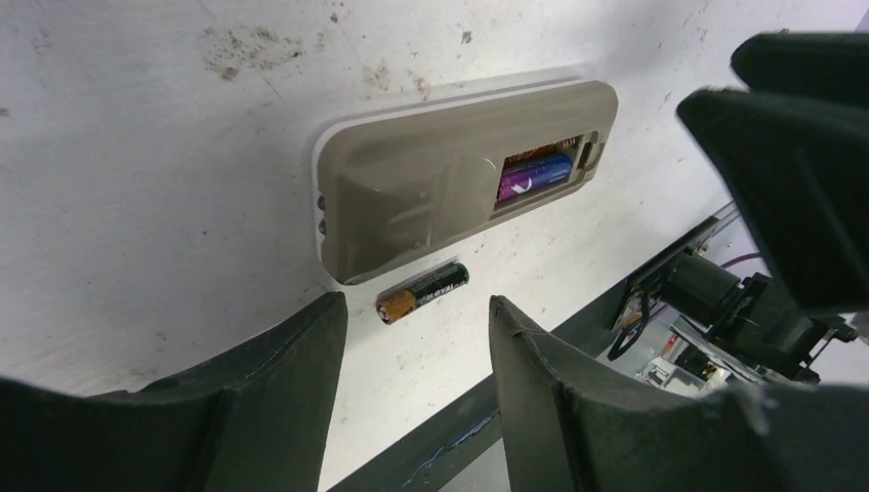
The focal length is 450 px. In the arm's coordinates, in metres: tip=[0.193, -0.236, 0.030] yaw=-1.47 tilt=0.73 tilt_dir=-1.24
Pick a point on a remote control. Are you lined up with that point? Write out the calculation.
Remote control: at (430, 194)
Going straight down, the gripper lands at: (376, 264)
Gap right in the picture ≈ 0.010 m
Gap up in the picture ≈ 0.038 m
Picture right, in the arm's axes = (cos(yaw), sin(yaw)) = (cos(-1.47), sin(-1.47)) = (0.101, -0.995)
Picture up, in the arm's axes = (-sin(yaw), cos(yaw)) = (0.995, 0.101)
Move = gap right × picture right + gap up × picture up = 0.010 × (0.101, -0.995) + 0.038 × (0.995, 0.101) = (0.039, -0.006) m
Target = tip + move = (0.193, -0.236) + (0.039, -0.006) = (0.232, -0.242) m
Length of the move = √(0.039² + (-0.006)²) = 0.039 m
Lined up (within 0.02 m)? 0.039 ≥ 0.02, so no
